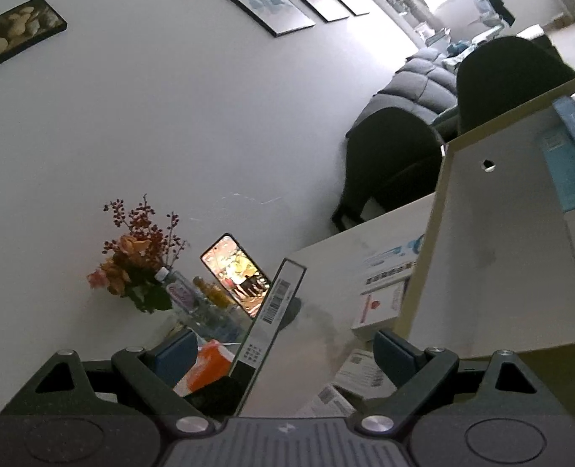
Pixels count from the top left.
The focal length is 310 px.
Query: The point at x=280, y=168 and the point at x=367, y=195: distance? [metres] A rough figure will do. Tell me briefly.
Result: That's roughly 0.39 meters.
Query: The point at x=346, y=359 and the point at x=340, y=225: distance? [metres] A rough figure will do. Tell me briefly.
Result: That's roughly 0.87 meters.
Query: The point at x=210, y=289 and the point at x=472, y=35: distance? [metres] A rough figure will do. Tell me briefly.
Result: That's roughly 4.43 meters.
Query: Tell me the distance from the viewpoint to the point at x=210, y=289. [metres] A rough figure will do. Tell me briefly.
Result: Roughly 0.79 meters.
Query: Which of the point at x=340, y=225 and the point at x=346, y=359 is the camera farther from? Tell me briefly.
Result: The more distant is the point at x=340, y=225.
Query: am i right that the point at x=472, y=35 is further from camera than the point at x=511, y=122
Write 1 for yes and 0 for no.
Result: 1
